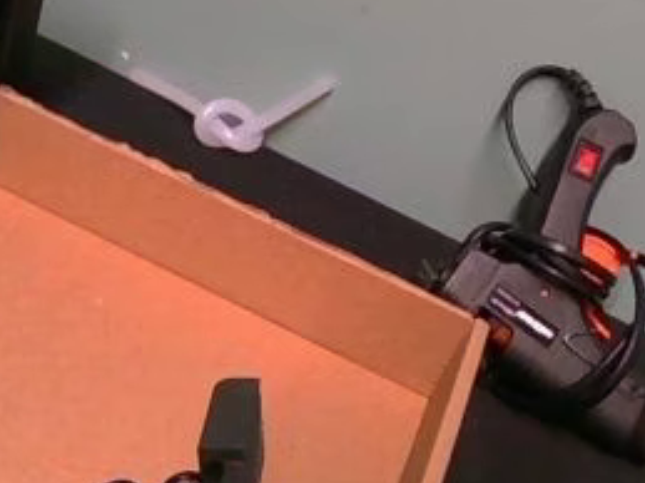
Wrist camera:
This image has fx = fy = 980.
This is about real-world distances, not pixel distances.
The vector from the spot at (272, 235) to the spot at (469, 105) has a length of 10.7 centimeters.
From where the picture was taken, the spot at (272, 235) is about 34.6 centimeters away.
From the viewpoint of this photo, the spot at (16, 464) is 29.0 centimeters away.
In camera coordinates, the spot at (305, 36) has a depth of 41.4 centimeters.
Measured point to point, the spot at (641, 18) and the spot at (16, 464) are 25.7 centimeters apart.
